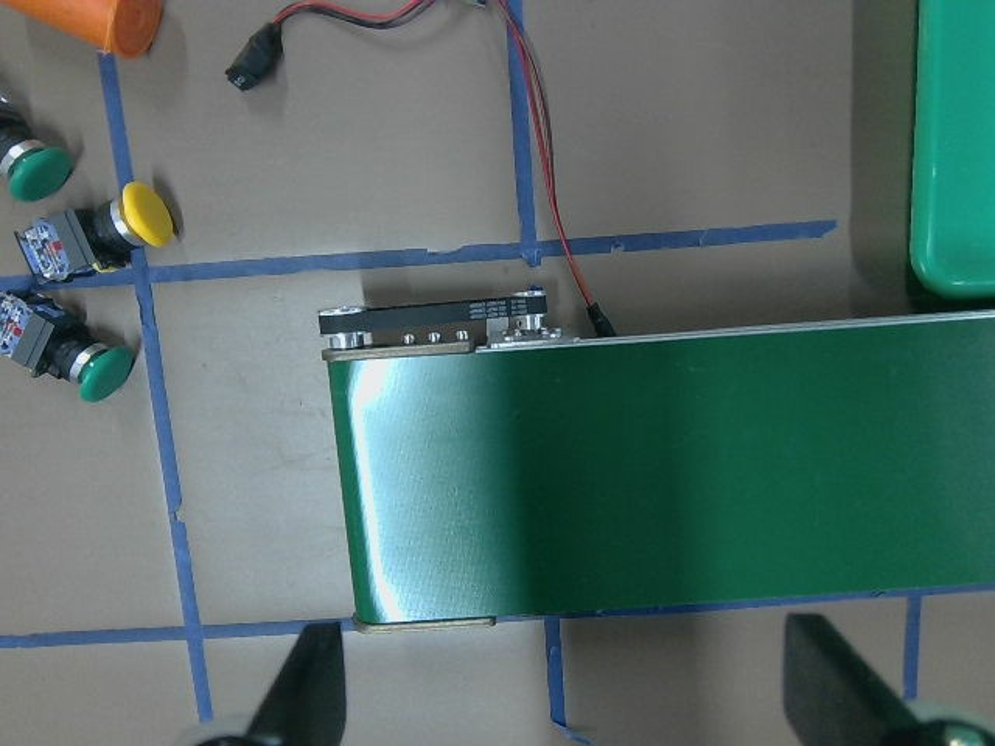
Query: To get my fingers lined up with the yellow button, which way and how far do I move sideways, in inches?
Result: 8.6 in to the left.
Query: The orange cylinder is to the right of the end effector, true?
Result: No.
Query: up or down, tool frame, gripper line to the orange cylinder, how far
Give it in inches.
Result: 8.6 in up.
